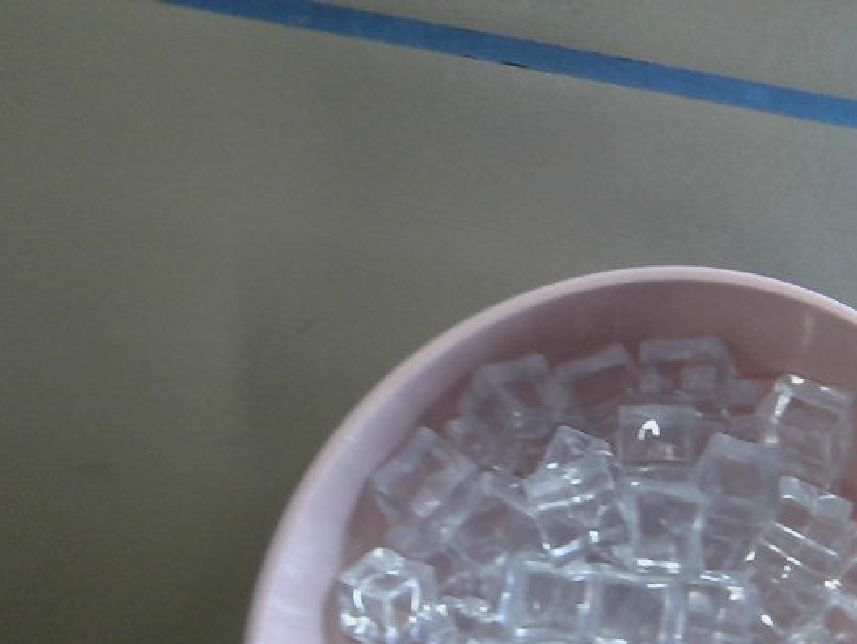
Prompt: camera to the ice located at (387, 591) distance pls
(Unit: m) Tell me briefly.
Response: The ice located at (387, 591) appears at a camera distance of 0.224 metres.

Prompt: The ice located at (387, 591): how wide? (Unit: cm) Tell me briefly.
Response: In reality, the ice located at (387, 591) is 2.9 centimetres wide.

